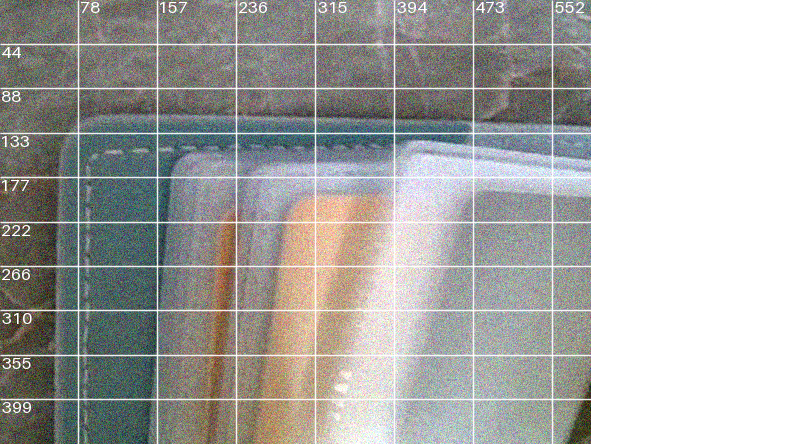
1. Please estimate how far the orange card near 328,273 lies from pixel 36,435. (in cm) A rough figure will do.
4
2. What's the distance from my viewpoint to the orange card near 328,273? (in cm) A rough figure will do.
9
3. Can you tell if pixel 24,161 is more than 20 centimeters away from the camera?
no
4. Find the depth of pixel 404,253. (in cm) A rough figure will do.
10
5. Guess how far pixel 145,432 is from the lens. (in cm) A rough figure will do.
10
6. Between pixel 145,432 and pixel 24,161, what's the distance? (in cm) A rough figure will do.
4
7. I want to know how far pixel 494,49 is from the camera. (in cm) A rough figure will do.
11
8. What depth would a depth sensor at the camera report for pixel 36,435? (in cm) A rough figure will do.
9
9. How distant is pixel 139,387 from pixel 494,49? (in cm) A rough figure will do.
7
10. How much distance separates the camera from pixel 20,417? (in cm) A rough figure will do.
9
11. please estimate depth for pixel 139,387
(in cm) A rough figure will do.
9
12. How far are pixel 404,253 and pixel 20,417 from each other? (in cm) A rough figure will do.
5
